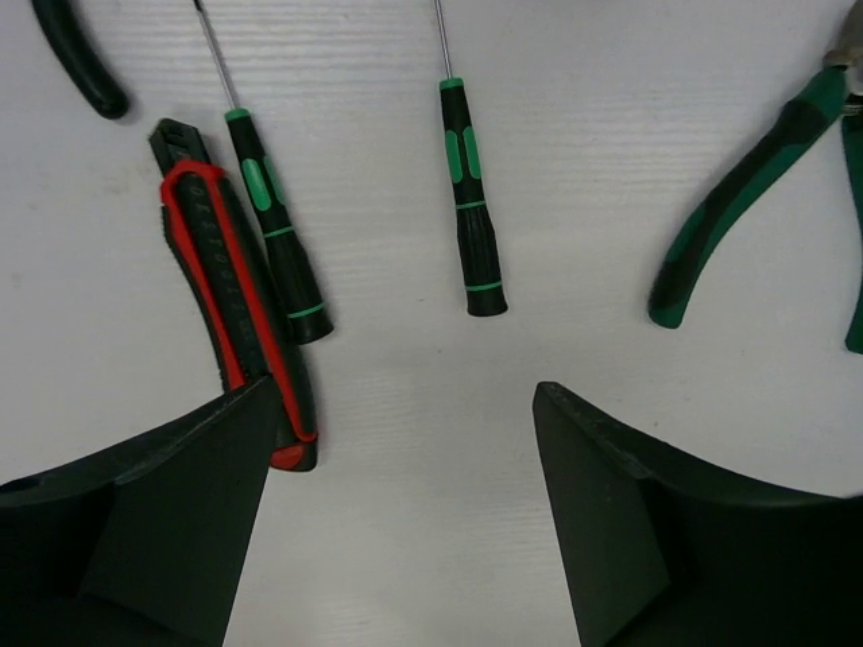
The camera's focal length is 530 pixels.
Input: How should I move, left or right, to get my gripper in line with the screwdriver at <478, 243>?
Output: right
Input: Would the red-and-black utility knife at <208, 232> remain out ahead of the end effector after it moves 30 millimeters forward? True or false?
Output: true
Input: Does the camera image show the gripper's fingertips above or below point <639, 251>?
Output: below
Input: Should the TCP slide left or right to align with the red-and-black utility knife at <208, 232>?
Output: left
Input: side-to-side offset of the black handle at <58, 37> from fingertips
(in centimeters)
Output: 13.0 centimeters to the left
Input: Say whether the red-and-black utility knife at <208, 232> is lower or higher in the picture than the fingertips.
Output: higher
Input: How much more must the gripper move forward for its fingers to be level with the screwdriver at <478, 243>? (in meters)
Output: 0.088 meters
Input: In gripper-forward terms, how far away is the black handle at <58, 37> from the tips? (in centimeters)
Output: 12.3 centimeters
